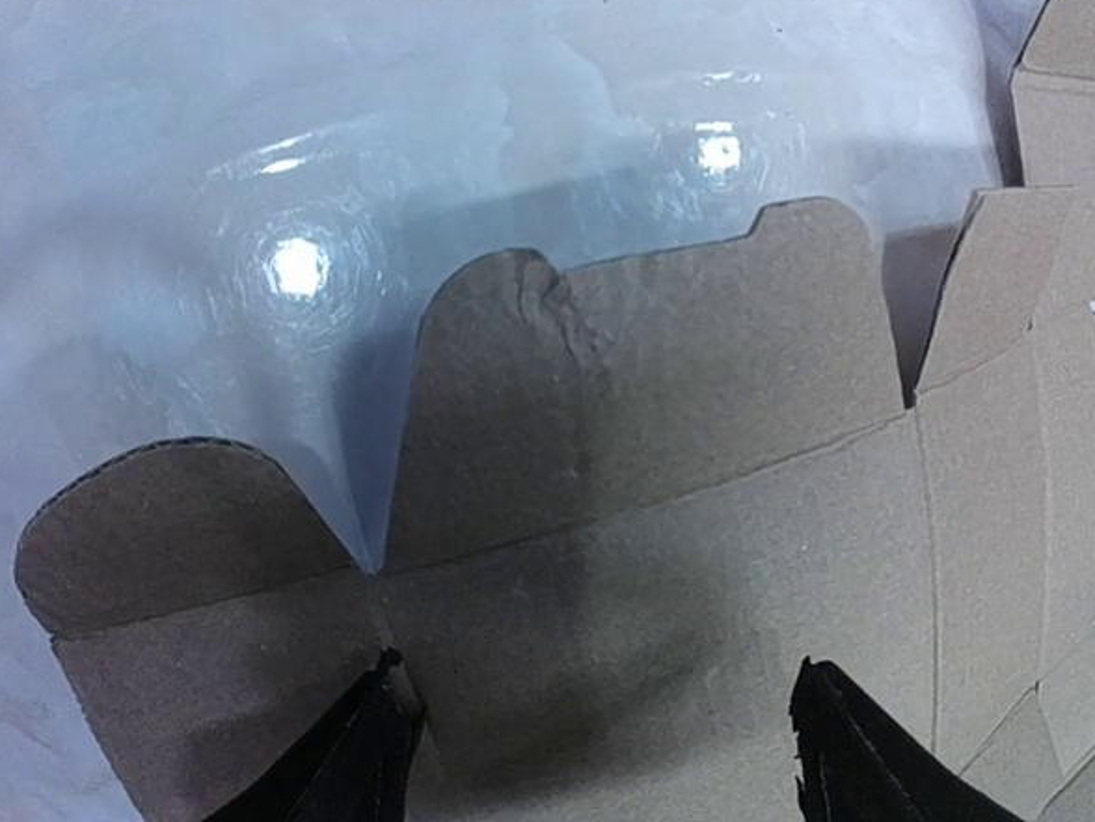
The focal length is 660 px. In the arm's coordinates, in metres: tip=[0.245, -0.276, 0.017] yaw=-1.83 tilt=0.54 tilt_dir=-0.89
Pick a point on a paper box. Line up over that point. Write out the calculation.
Paper box: at (676, 481)
Where the gripper would land: (579, 675)
Gap right in the image: about 0.018 m
Gap up in the image: about 0.032 m
Image right, in the arm's axes = (cos(yaw), sin(yaw)) = (cos(-1.83), sin(-1.83)) = (-0.256, -0.967)
Image up, in the arm's axes = (-sin(yaw), cos(yaw)) = (0.967, -0.256)
Move = gap right * image right + gap up * image up = 0.018 * (-0.256, -0.967) + 0.032 * (0.967, -0.256) = (0.026, -0.026) m
Goal = tip + move = (0.245, -0.276) + (0.026, -0.026) = (0.271, -0.302) m
Distance to move = sqrt(0.026^2 + (-0.026)^2) = 0.037 m
Lined up to begin with (within 0.02 m)? 0.037 >= 0.02, so no
